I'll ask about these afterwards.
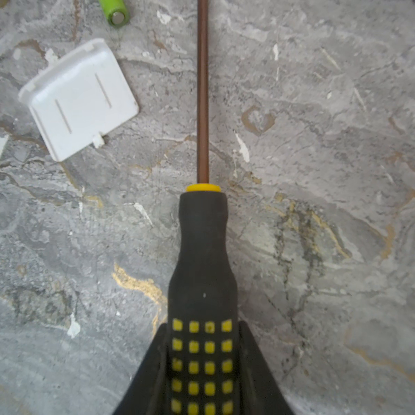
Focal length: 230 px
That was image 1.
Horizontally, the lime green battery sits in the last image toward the left.
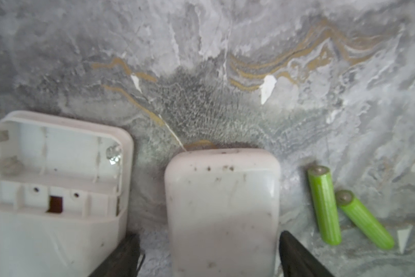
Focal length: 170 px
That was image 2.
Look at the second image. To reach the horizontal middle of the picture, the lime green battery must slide left.
